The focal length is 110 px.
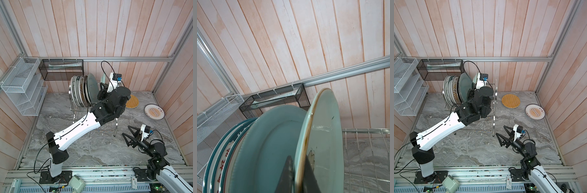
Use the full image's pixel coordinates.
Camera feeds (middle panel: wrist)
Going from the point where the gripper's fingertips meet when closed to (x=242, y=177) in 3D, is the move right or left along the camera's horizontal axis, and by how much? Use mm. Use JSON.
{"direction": "left", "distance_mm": 59}

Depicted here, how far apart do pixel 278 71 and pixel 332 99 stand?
0.438m

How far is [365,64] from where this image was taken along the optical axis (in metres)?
0.394

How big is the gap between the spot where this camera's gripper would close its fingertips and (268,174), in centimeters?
8.0

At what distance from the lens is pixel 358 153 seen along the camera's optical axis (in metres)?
0.513

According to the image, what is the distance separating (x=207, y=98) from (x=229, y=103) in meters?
0.154

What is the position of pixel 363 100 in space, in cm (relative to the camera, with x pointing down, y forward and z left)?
(2.0, 50.1, -33.4)

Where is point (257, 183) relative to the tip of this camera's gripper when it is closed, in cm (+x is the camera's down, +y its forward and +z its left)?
(4.8, 4.2, 4.6)

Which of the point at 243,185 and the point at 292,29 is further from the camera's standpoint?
the point at 292,29

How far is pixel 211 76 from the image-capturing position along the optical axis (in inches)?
24.34

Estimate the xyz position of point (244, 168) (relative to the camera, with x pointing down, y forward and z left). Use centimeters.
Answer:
(7.7, 12.4, 5.7)

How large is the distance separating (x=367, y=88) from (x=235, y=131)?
52.2 centimetres

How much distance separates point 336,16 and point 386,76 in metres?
0.294

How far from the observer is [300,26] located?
1.466ft

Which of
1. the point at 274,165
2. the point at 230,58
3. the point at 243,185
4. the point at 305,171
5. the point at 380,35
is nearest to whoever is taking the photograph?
the point at 305,171

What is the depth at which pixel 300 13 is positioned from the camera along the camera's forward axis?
0.426m

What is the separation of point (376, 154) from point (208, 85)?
2.955 feet

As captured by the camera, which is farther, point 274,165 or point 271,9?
point 271,9

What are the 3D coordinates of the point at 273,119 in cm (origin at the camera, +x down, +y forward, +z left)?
(3.5, 17.7, 3.2)

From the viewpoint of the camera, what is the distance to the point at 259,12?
1.534 ft

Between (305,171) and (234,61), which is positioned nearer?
(305,171)

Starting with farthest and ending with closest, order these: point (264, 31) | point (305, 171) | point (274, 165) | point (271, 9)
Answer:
point (264, 31) → point (271, 9) → point (274, 165) → point (305, 171)

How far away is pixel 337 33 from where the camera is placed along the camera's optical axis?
0.417m

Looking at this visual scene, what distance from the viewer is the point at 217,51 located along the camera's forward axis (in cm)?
61.4

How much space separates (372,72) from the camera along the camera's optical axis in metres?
0.438

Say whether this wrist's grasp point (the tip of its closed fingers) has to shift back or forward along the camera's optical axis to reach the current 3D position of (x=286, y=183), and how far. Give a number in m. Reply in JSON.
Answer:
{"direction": "back", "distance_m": 0.030}

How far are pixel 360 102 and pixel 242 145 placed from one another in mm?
540
